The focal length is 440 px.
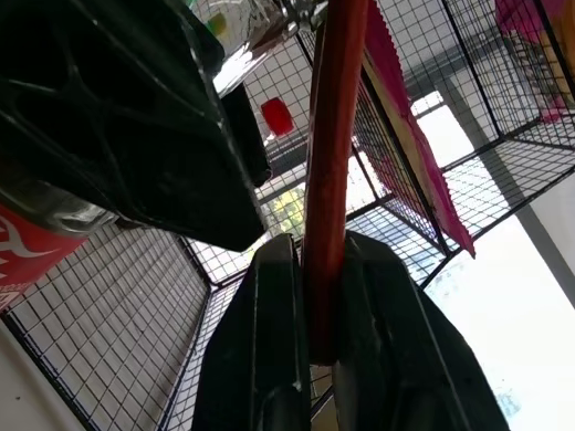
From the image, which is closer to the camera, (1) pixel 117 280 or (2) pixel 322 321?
(2) pixel 322 321

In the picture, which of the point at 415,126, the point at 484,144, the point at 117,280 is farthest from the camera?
the point at 484,144

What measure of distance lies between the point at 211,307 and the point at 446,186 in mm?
261

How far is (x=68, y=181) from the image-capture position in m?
0.061

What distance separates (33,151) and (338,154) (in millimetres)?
47

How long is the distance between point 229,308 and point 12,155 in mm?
39

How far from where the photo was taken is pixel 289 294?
7.1cm

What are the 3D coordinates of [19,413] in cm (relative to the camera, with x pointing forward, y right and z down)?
(17.1, -10.8, 8.0)

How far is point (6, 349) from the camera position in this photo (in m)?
0.179

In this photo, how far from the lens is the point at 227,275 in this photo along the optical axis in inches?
18.83

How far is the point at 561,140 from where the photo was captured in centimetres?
36.7

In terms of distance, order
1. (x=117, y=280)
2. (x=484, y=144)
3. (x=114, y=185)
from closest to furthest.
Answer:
(x=114, y=185), (x=117, y=280), (x=484, y=144)

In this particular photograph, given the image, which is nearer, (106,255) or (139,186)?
(139,186)

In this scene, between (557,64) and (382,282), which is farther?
(557,64)

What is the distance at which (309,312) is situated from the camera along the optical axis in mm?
78

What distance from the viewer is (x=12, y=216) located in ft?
0.222

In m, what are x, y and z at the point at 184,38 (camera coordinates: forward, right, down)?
(0.058, -0.014, -0.024)

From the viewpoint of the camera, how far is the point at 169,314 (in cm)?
33.1

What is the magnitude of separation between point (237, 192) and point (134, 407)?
8.56 inches

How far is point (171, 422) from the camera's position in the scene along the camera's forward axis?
0.261m

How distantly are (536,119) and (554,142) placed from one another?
3.2cm

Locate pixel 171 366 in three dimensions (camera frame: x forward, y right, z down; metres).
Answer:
(0.297, -0.079, 0.104)
